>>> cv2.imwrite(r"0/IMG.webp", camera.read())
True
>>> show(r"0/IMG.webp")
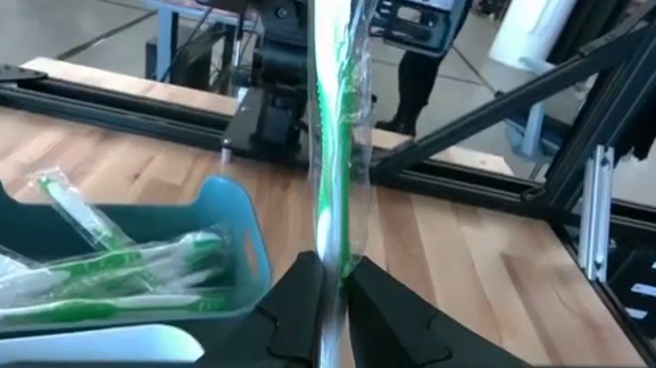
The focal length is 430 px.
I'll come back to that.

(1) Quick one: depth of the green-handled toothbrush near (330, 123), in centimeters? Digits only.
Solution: 10.0
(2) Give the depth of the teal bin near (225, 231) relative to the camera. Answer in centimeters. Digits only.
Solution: 33.6
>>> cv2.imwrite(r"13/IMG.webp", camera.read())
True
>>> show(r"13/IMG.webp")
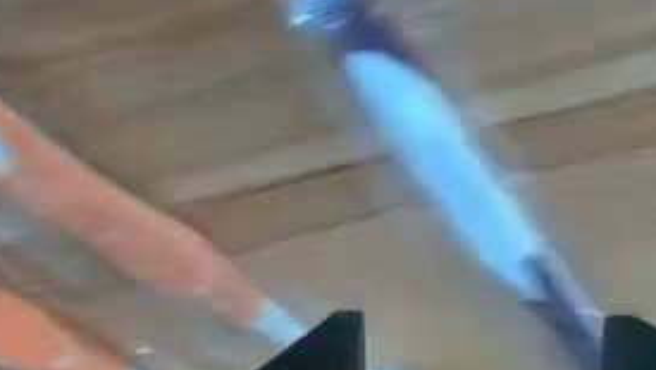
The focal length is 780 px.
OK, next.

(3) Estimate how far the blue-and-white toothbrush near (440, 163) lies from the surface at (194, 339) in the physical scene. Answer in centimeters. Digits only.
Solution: 5.9
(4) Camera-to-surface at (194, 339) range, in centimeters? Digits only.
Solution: 15.4
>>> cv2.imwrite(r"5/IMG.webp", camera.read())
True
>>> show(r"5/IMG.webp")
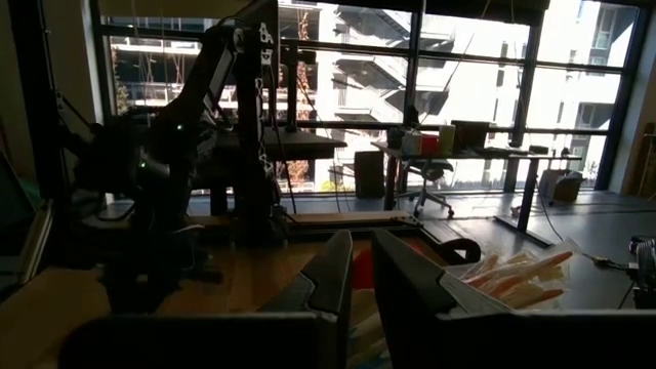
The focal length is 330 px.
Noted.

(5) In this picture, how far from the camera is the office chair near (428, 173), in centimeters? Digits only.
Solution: 350.1
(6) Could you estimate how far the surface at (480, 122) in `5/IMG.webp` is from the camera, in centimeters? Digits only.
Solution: 266.7
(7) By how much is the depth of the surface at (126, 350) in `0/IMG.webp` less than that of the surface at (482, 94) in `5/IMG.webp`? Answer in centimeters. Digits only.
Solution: 360.8
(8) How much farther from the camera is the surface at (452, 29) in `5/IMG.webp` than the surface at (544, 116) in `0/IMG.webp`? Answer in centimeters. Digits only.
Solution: 148.7
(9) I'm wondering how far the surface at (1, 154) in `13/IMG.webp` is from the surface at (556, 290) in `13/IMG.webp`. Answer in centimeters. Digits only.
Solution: 10.7
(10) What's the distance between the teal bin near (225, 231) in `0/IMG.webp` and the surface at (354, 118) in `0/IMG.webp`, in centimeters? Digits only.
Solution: 25.6
